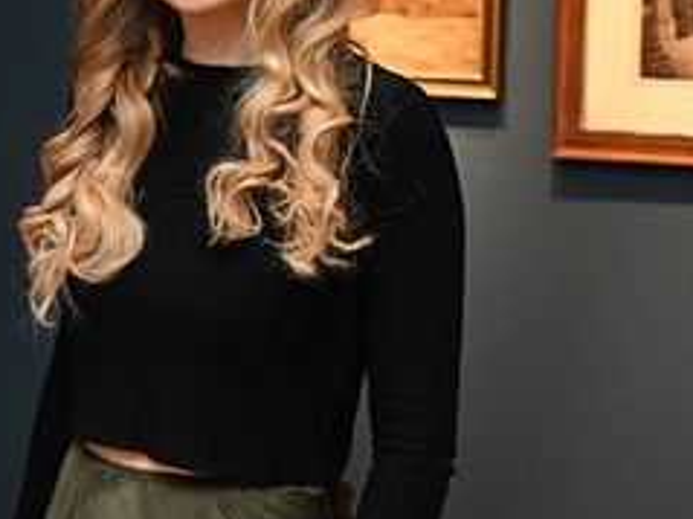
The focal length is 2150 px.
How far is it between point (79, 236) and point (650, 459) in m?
2.33

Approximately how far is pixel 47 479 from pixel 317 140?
52 centimetres

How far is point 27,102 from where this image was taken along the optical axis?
15.4ft

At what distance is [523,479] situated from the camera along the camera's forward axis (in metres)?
4.31

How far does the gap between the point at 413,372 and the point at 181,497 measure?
257 mm

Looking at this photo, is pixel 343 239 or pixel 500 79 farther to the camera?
pixel 500 79

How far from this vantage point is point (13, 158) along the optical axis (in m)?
4.71

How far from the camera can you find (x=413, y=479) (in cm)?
199

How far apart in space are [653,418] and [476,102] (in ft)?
2.28

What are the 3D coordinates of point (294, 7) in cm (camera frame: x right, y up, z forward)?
(-5, 24, 204)

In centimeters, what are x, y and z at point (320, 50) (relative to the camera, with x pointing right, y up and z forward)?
(-2, 20, 203)

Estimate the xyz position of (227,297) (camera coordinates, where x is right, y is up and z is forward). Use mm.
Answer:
(-112, -36, 2027)

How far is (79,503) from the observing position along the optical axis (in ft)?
6.91

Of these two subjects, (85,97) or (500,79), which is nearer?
(85,97)

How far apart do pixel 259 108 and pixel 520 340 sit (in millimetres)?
2332

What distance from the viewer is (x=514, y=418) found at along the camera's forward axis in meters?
4.30

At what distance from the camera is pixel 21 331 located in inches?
188

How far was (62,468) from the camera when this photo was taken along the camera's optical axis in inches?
86.1

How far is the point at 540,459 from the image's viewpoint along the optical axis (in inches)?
169

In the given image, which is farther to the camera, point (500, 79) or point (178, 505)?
point (500, 79)

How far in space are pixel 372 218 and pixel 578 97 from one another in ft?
7.33
